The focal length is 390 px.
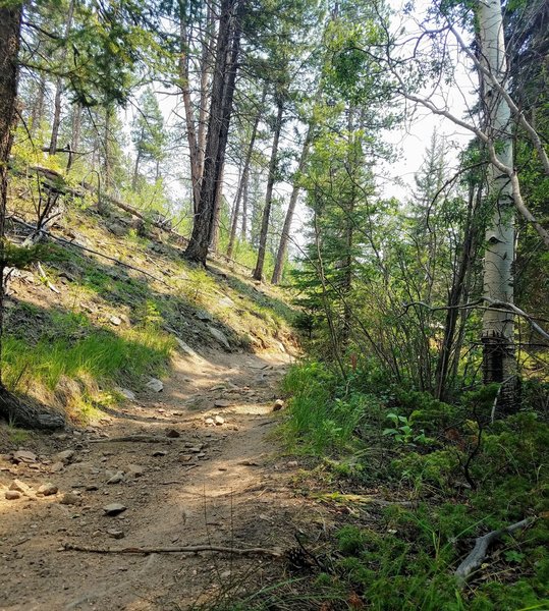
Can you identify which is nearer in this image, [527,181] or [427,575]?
[427,575]

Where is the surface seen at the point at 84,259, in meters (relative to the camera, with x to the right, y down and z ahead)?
(-4.08, -0.99, 8.43)

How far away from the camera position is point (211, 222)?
512 inches

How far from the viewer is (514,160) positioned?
164 inches

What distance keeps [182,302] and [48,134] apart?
509cm

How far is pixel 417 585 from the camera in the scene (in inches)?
60.6

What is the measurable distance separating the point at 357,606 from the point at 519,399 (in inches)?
143

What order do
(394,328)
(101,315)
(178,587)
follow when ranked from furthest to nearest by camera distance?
(101,315)
(394,328)
(178,587)

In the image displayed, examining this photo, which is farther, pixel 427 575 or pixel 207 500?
pixel 207 500

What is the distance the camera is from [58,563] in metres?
2.17

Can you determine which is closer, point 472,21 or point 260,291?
point 472,21

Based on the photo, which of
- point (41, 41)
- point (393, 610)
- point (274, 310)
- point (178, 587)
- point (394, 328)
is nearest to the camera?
point (393, 610)

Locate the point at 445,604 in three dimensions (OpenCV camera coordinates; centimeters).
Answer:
(61, 107, 141)

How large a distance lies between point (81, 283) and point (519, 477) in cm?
735

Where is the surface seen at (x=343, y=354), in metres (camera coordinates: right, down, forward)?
(1.36, 0.97, 7.72)

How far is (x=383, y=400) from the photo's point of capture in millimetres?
4461

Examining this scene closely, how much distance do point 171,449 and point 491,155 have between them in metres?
4.12

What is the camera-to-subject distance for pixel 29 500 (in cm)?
289

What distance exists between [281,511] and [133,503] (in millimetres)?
1277

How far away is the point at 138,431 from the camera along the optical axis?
4.63m

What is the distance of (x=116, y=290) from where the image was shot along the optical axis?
324 inches

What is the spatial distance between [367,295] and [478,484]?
348 centimetres

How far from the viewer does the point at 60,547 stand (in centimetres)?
234
